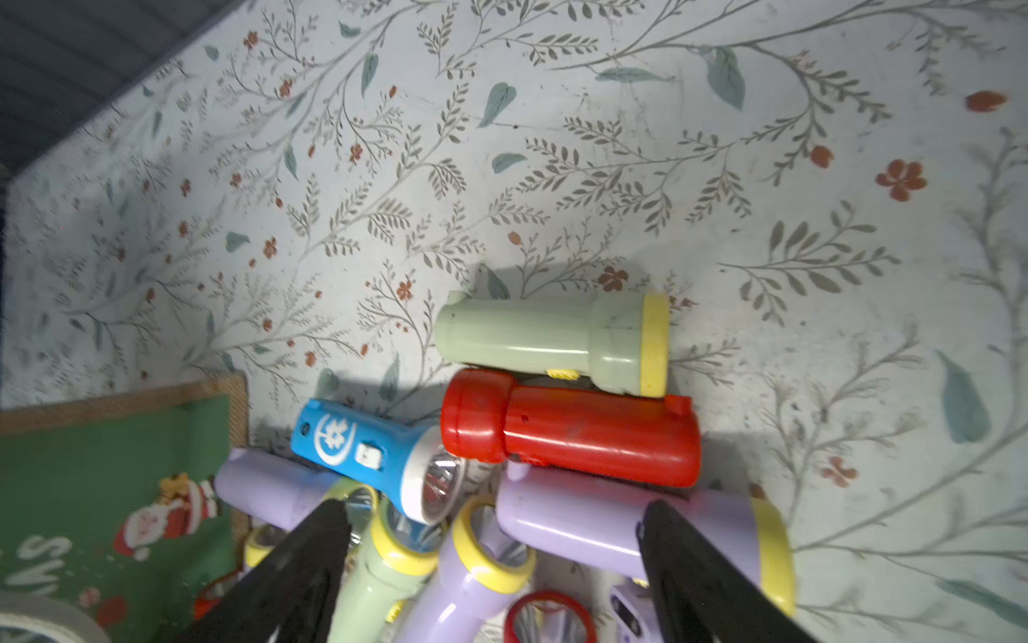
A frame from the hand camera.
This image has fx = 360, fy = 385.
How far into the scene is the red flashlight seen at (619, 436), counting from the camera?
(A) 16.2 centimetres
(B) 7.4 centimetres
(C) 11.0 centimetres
A
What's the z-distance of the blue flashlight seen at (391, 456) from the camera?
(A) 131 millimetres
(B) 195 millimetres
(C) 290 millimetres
B
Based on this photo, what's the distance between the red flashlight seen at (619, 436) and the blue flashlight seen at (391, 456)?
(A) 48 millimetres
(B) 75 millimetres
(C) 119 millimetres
C
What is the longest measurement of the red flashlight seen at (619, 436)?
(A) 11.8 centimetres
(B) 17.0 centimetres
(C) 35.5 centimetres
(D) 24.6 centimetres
A
